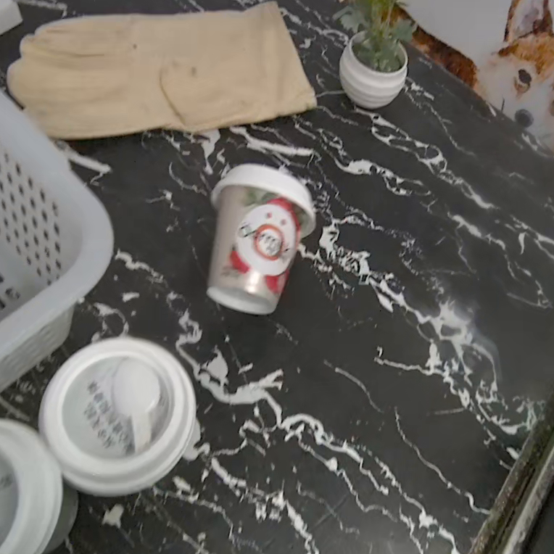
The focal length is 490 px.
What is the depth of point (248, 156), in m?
0.411
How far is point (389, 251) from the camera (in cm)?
40.1
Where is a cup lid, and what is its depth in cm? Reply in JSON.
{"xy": [116, 421], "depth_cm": 23.4}
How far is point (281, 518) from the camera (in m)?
0.299
